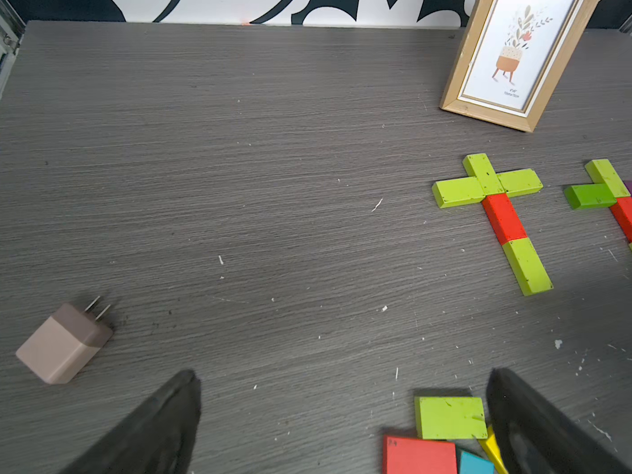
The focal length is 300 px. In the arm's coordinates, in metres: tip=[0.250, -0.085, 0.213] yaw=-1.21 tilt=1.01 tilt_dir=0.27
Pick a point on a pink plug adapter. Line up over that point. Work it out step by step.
Pink plug adapter: pixel (69, 338)
Going straight down, the gripper lands at: (307, 402)
Error right in the picture ≈ -0.196 m
Error up in the picture ≈ 0.042 m
Picture right, in the arm's axes = (cos(yaw), sin(yaw)) = (cos(-1.21), sin(-1.21)) = (0.353, -0.936)
Picture up, in the arm's axes = (-sin(yaw), cos(yaw)) = (0.936, 0.353)
Move = error right × picture right + error up × picture up = -0.196 × (0.353, -0.936) + 0.042 × (0.936, 0.353) = (-0.030, 0.198) m
New position = tip + move = (0.250, -0.085) + (-0.030, 0.198) = (0.220, 0.113) m
Length of the move = √((-0.030)² + 0.198²) = 0.200 m
Lined up already (within 0.02 m)? 0.200 ≥ 0.02, so no
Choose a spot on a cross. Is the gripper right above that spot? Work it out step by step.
Cross: pixel (487, 187)
Going straight down, the gripper lands at: (307, 402)
Error right in the picture ≈ 0.215 m
Error up in the picture ≈ 0.221 m
Picture right, in the arm's axes = (cos(yaw), sin(yaw)) = (cos(-1.21), sin(-1.21)) = (0.353, -0.936)
Picture up, in the arm's axes = (-sin(yaw), cos(yaw)) = (0.936, 0.353)
Move = error right × picture right + error up × picture up = 0.215 × (0.353, -0.936) + 0.221 × (0.936, 0.353) = (0.283, -0.123) m
New position = tip + move = (0.250, -0.085) + (0.283, -0.123) = (0.533, -0.208) m
Length of the move = √(0.283² + (-0.123)²) = 0.309 m
Lined up (within 0.02 m)? 0.309 ≥ 0.02, so no
